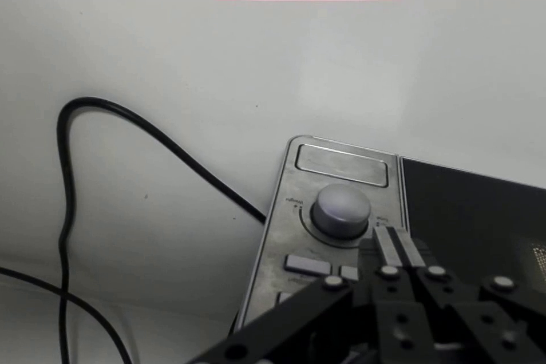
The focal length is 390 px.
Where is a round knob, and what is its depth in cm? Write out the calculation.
Position in the image: (343, 210)
Opposite edges: (313, 203), (369, 219)
Size in pixels = sqrt((369 - 313)^2 + (219 - 203)^2) = 58 px
Real size ≈ 3.1 cm
Distance = focal length * real size / size in pixels = 390 * 3.1 / 58 = 20.8 cm
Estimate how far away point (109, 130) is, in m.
0.306
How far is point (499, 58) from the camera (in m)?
0.239
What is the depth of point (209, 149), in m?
0.308
